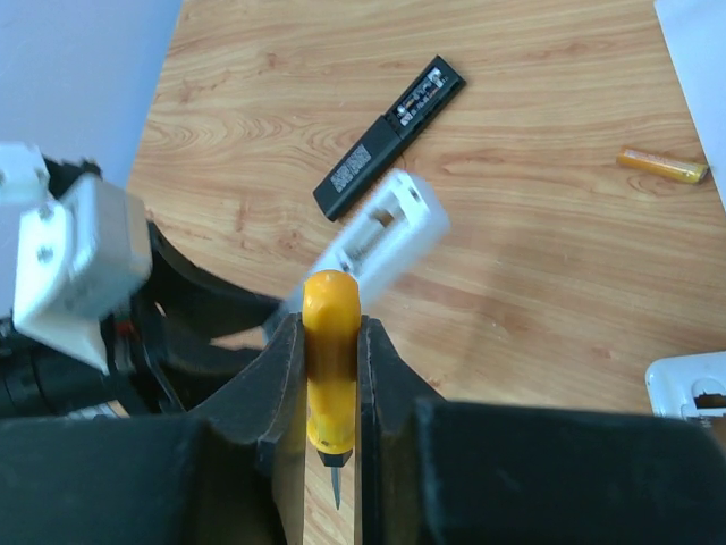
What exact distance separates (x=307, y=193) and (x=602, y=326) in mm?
275

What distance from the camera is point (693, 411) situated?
22.8 centimetres

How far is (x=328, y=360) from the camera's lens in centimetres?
13.3

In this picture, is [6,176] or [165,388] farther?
[165,388]

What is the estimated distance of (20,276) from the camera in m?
0.162

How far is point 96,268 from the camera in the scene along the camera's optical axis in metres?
0.158

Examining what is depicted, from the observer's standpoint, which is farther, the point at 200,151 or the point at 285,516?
the point at 200,151

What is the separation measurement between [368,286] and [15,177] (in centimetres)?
16.0

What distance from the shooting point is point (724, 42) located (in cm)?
26.3

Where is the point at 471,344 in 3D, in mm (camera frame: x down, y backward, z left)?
(47, -323, -70)

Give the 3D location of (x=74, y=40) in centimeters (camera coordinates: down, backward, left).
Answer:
(-33.4, -66.5, 41.5)

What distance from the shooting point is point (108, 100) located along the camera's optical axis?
0.714 meters

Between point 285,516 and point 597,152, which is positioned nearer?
point 285,516

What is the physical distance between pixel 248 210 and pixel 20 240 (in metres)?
0.342

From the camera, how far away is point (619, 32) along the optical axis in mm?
303

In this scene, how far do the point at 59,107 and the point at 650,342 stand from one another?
76.9cm

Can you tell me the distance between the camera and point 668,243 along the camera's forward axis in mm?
266

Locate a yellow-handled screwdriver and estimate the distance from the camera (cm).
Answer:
[330,352], 13.1 cm

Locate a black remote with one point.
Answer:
(388, 136)
